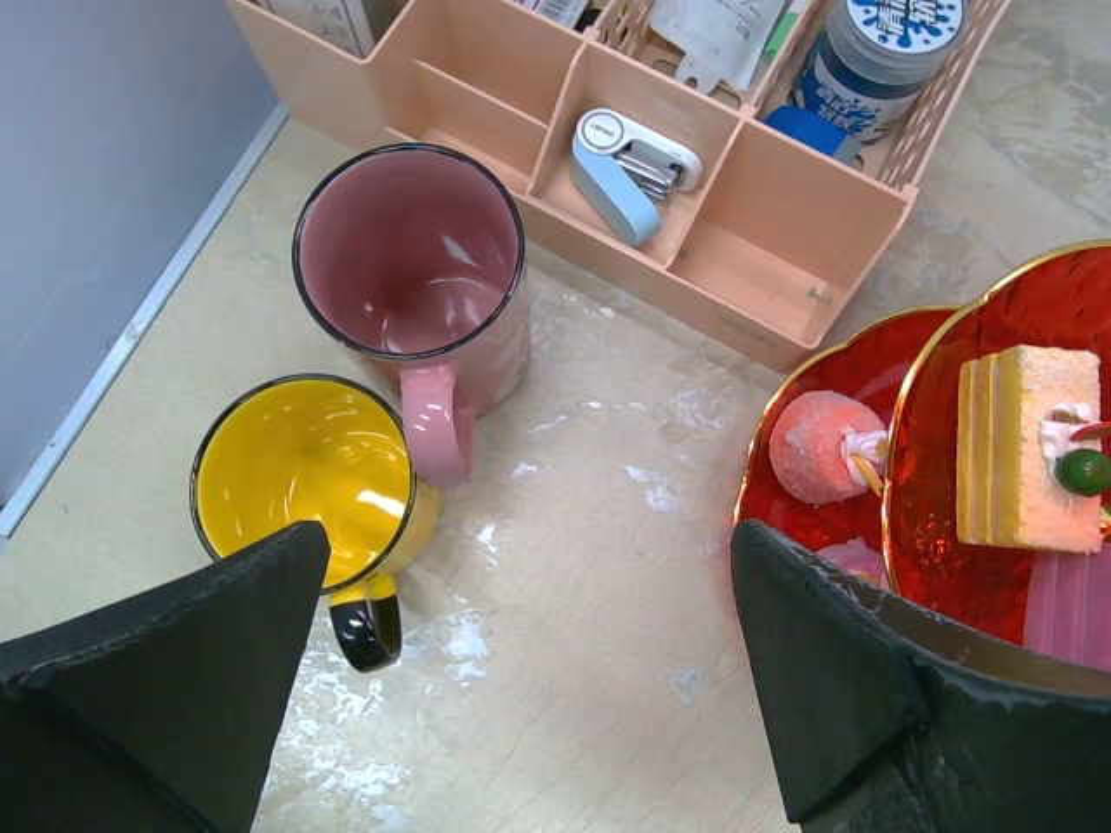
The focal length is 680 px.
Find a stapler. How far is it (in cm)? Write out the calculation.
Position in the image: (627, 165)
Opposite edges: (577, 127), (663, 200)
Size in the image = √((663 − 577)² + (200 − 127)²) = 113 px
Physical size ≈ 5.6 cm
Depth = focal length × physical size / size in the image = 680 × 5.6 / 113 = 33.7 cm
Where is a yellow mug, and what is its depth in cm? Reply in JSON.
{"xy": [306, 446], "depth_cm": 32.7}
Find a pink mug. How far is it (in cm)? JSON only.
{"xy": [410, 233], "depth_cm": 30.4}
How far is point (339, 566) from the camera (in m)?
0.331
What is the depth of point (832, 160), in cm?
29.8
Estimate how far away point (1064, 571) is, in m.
0.222
